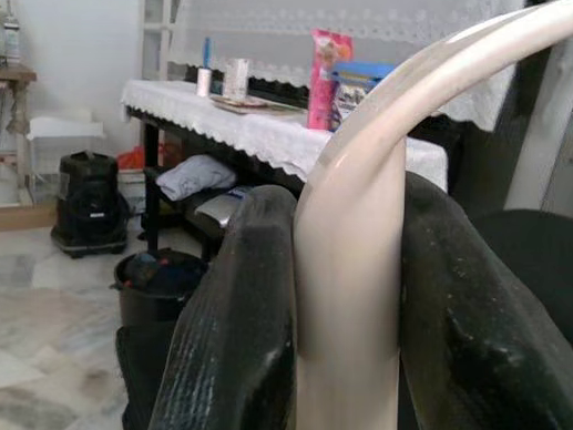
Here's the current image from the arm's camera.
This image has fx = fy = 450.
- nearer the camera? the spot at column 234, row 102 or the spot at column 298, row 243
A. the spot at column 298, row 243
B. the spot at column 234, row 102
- A
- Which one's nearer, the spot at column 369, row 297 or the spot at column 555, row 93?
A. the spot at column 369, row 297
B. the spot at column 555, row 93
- A
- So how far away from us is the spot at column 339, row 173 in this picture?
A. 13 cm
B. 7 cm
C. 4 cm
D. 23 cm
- B
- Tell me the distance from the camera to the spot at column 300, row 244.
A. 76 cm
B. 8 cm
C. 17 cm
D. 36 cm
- B
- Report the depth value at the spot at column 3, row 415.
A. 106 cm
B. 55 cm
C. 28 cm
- A
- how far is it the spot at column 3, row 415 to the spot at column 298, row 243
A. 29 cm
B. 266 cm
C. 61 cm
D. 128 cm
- D
